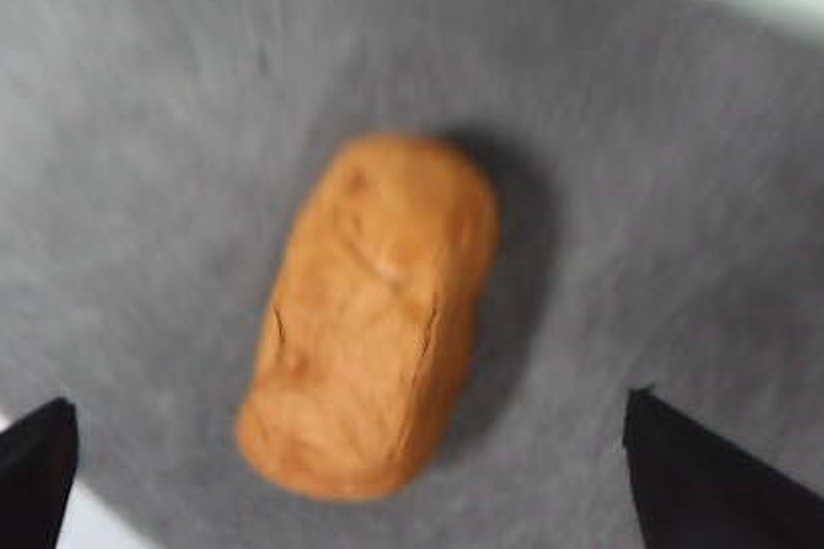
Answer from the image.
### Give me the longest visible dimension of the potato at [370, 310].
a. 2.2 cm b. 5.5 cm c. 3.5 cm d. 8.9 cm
d

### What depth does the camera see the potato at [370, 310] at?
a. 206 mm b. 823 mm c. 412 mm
a

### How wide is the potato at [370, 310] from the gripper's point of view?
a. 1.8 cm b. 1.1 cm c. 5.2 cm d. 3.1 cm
c

